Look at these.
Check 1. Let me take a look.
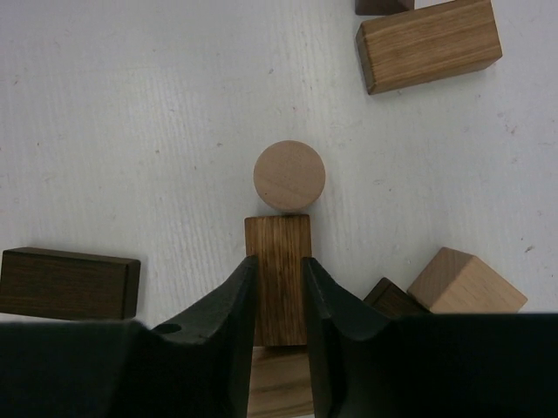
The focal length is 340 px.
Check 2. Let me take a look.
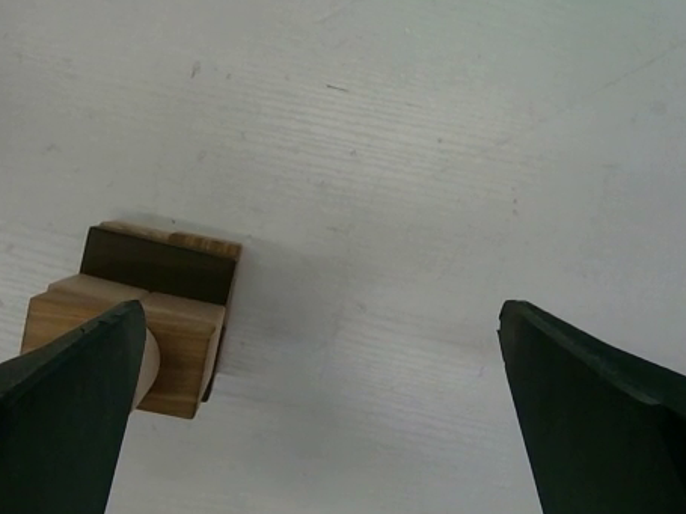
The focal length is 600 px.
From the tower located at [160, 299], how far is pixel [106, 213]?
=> 6.3 centimetres
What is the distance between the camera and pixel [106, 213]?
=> 25.7 centimetres
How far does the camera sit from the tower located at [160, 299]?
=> 21.9 centimetres
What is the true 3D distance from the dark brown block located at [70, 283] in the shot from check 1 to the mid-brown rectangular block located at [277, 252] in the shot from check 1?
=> 9.7 centimetres
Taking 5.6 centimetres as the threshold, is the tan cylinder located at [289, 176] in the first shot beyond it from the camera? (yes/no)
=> yes
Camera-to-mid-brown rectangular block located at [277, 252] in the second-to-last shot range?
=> 14.9 centimetres
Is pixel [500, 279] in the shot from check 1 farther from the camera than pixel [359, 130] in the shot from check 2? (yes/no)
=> no
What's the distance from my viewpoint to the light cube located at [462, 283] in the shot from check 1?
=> 13.9 centimetres
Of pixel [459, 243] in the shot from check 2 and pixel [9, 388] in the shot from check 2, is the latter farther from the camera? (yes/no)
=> no
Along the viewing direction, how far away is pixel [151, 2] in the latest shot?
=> 25.0 centimetres
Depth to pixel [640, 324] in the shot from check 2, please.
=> 28.0 centimetres
